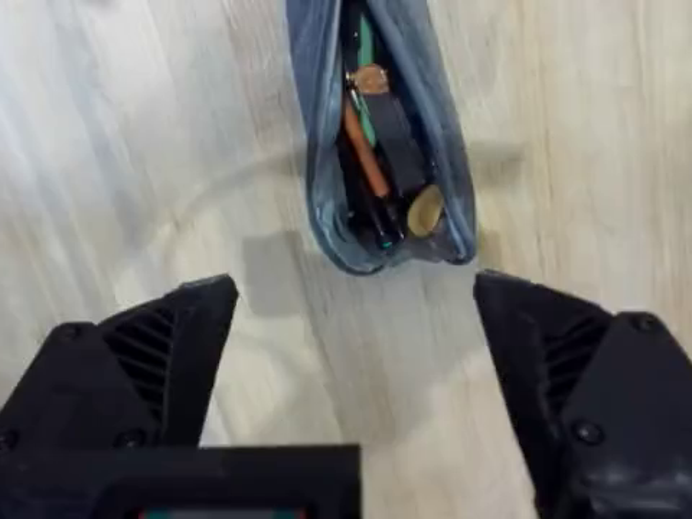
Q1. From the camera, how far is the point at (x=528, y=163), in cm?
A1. The point at (x=528, y=163) is at a depth of 38.1 cm.

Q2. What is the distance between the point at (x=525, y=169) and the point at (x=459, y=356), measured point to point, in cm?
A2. The vector from the point at (x=525, y=169) to the point at (x=459, y=356) has a length of 15.3 cm.

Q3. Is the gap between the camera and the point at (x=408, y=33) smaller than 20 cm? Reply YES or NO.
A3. NO

